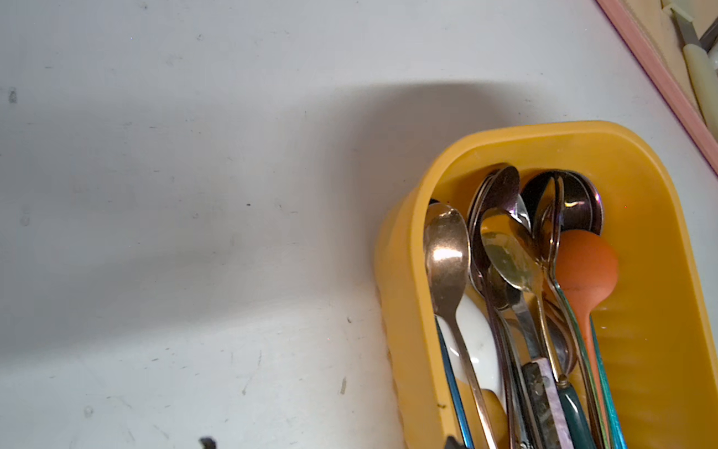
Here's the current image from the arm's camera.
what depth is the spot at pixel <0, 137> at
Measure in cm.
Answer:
15.2cm
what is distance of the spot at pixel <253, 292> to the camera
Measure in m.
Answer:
0.181m
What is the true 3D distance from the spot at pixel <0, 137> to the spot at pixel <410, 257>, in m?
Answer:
0.181m
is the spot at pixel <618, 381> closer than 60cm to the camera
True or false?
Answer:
true
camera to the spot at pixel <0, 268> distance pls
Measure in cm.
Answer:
14.4cm
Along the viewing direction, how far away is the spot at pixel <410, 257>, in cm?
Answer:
14.4cm
